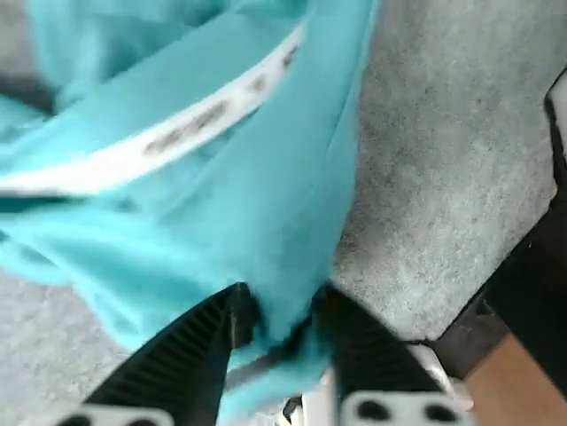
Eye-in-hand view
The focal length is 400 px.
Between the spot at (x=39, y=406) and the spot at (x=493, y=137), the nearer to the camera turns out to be the spot at (x=493, y=137).
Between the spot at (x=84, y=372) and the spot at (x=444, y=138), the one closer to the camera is the spot at (x=444, y=138).
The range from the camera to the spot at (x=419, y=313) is 24.0 centimeters.
